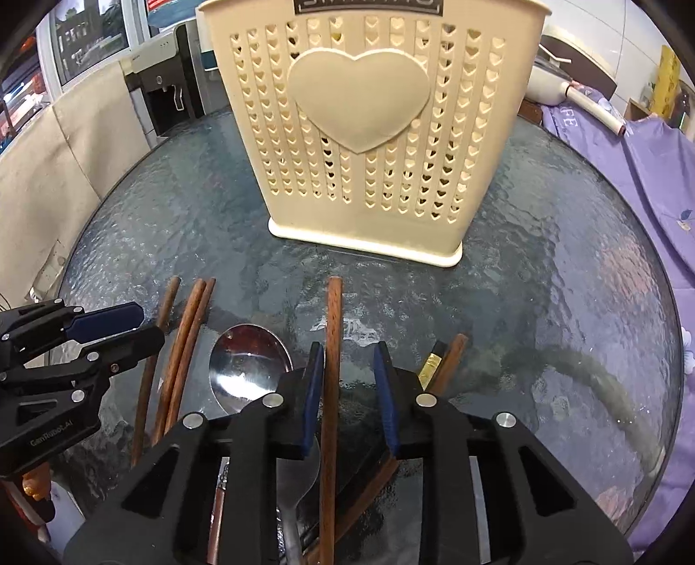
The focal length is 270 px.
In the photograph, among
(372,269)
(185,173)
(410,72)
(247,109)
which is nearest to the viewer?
(410,72)

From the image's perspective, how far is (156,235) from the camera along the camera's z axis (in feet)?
0.632

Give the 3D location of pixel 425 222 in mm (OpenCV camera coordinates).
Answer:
(43, -32, 140)

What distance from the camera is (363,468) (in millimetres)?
101

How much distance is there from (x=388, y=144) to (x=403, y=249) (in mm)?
72

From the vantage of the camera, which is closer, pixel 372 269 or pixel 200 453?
pixel 200 453

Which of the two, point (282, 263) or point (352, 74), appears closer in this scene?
point (352, 74)

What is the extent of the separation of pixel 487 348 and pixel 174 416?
6.95 inches

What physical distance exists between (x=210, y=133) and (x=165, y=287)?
0.905ft

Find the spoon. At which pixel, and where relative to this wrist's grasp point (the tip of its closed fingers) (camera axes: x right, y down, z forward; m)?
(247, 365), offset (-0.046, 0.002, -0.018)

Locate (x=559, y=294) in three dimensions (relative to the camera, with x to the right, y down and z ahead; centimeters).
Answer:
(15.4, 1.0, 14.8)

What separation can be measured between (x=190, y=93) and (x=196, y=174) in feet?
2.115

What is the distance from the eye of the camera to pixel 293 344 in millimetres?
138

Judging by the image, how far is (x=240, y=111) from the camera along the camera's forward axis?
0.105 m

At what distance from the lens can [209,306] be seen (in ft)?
0.496

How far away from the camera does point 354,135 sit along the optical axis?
0.106m

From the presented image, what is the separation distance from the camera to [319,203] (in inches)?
5.94

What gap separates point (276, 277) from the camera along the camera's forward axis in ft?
0.532
